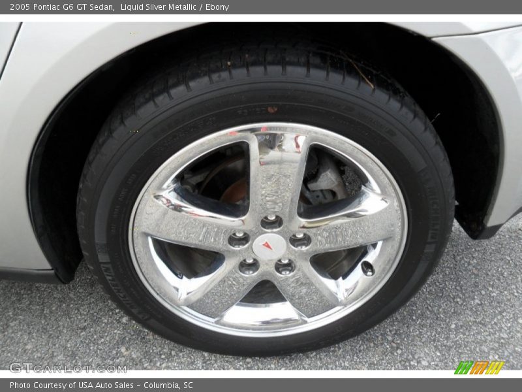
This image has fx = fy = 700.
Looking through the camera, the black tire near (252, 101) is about 43 inches away.
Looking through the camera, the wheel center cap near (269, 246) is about 49 inches away.
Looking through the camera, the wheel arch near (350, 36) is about 47 inches away.
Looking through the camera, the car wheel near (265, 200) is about 46 inches away.
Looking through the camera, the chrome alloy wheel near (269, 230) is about 48 inches away.
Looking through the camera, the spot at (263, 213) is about 47 inches away.
